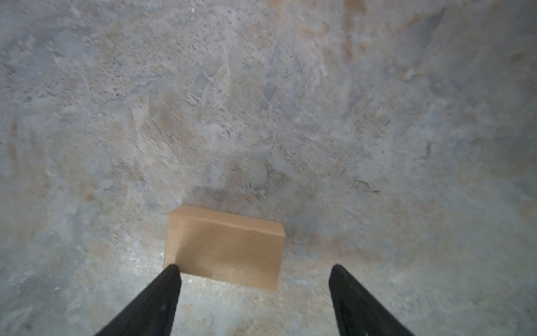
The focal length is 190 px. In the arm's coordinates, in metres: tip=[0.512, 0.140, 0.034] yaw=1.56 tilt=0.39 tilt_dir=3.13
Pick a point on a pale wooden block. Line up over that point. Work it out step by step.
Pale wooden block: at (222, 246)
Going straight down, the gripper lands at: (258, 273)
Offset right in the picture ≈ -0.018 m
Offset up in the picture ≈ 0.013 m
Picture right, in the arm's axes = (cos(yaw), sin(yaw)) = (cos(1.56), sin(1.56)) = (0.011, 1.000)
Picture up, in the arm's axes = (-sin(yaw), cos(yaw)) = (-1.000, 0.011)
Move = offset right * picture right + offset up * picture up = -0.018 * (0.011, 1.000) + 0.013 * (-1.000, 0.011) = (-0.013, -0.018) m
Goal = tip + move = (0.512, 0.140) + (-0.013, -0.018) = (0.499, 0.122) m
Distance to move = sqrt((-0.013)^2 + (-0.018)^2) = 0.022 m
Lined up before moving (within 0.02 m)? 0.022 >= 0.02, so no
